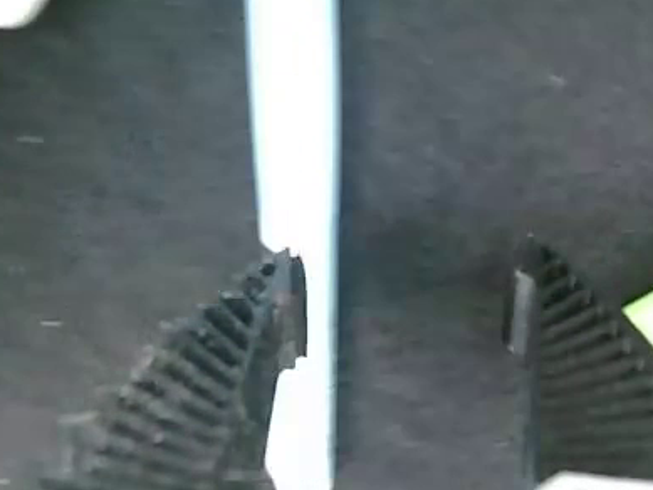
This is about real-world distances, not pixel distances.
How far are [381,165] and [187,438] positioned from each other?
0.058m

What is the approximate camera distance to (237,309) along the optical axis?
0.377ft

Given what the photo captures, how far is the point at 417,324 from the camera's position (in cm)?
15.0

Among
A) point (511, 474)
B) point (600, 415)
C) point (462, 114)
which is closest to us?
point (600, 415)

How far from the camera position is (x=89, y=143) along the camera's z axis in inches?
5.32

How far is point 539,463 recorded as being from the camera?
0.088m

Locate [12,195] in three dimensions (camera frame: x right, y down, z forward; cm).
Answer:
(-5.7, -0.9, 14.2)

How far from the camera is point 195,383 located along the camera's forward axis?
101 millimetres

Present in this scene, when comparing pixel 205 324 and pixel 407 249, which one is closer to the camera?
pixel 205 324

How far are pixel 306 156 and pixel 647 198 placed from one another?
5.9 cm

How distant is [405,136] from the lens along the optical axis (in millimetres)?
128

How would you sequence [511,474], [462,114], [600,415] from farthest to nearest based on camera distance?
[511,474], [462,114], [600,415]

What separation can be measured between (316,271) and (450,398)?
43mm

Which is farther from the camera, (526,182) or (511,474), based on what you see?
(511,474)

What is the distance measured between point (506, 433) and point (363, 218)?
0.059 metres

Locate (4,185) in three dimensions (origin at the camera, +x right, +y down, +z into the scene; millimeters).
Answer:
(-58, -11, 141)

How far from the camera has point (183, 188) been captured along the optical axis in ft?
0.454

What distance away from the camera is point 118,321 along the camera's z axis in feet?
0.513

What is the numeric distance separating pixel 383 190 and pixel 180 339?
46mm

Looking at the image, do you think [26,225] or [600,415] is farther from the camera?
[26,225]

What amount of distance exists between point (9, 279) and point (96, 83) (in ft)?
0.155

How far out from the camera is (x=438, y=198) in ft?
0.440

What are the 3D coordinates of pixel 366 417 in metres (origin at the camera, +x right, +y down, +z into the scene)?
(0.009, 0.036, 0.164)
